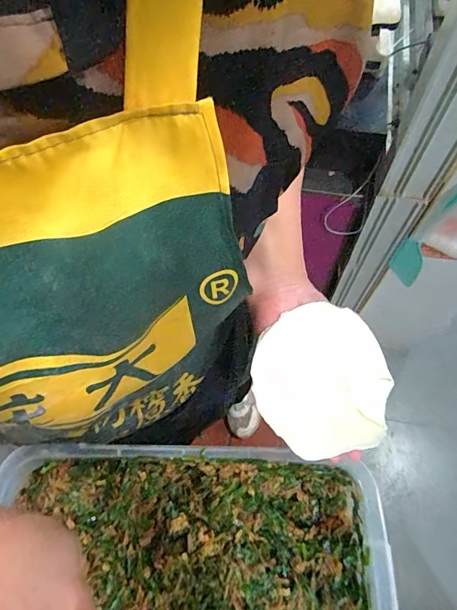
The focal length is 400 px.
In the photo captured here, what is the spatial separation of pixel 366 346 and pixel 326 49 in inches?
9.66

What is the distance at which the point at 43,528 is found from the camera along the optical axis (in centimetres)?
32.8

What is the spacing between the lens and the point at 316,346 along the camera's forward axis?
354mm

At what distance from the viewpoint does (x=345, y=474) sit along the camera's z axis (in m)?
0.384

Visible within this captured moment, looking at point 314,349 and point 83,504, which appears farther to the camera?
point 83,504

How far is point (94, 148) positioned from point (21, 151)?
1.09 inches

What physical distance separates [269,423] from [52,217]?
0.239 meters

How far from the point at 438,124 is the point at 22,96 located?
18.91 inches

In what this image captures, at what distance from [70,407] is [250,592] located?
0.289 m

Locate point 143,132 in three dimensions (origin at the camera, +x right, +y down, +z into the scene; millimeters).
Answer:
(-37, -75, 167)

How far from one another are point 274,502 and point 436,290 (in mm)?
873

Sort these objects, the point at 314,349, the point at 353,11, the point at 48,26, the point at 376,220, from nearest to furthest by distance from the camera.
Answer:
the point at 48,26, the point at 353,11, the point at 314,349, the point at 376,220

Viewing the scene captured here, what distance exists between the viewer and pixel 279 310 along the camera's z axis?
0.341 metres

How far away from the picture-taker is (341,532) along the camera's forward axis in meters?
0.404

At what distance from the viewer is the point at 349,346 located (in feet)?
1.175

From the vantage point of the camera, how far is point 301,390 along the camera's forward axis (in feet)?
1.151

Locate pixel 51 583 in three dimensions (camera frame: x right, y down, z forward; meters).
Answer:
(-0.125, 0.195, 0.310)

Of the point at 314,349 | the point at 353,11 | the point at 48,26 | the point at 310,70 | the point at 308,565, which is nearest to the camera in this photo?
the point at 48,26

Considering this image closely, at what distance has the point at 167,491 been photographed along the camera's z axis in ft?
1.429

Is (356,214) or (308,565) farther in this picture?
(356,214)

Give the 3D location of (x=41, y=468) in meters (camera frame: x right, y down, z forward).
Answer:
(-0.184, 0.158, 0.420)

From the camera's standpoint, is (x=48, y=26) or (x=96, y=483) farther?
(x=96, y=483)

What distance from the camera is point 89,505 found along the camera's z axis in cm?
42.0
